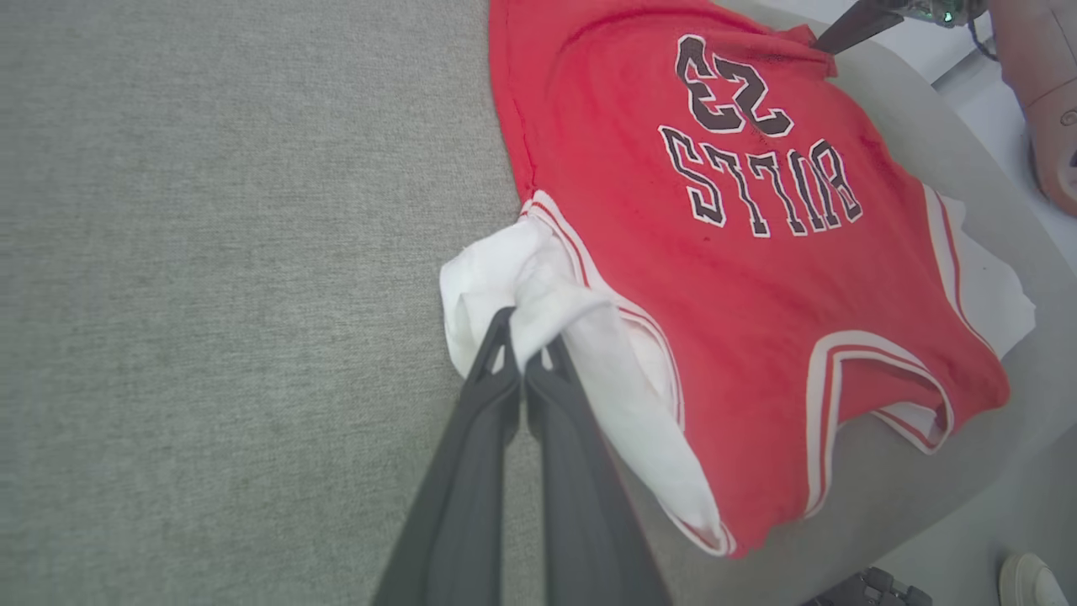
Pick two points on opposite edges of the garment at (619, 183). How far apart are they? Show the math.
Actual size ≈ 28.3 cm
Opposite edges: (490, 37), (836, 430)
Apparent size = √((836 - 490)² + (430 - 37)²) = 524 px
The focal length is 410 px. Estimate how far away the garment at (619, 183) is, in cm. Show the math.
Depth = focal length · actual size / apparent size = 410 · 28.3 / 524 = 22.1 cm
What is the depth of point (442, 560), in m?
0.05
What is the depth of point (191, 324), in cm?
13.8
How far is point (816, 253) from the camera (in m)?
0.25
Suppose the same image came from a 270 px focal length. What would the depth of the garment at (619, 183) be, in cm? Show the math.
Depth = focal length · actual size / apparent size = 270 · 28.3 / 524 = 14.6 cm
